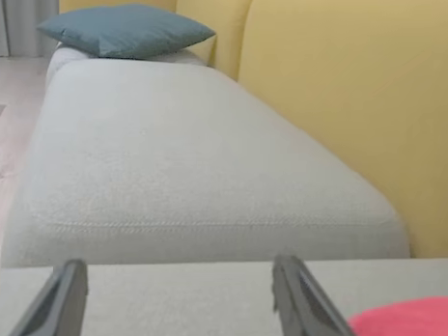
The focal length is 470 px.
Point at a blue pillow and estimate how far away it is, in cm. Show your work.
Pixel: (135, 30)
Edges: (41, 31), (213, 31)
Apparent size = 213 - 41 = 172 px
Actual size: about 62.8 cm
Distance = focal length * actual size / apparent size = 470 * 62.8 / 172 = 171.6 cm
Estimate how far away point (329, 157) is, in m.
0.831
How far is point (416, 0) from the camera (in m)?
0.735
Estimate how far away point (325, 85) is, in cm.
98.8
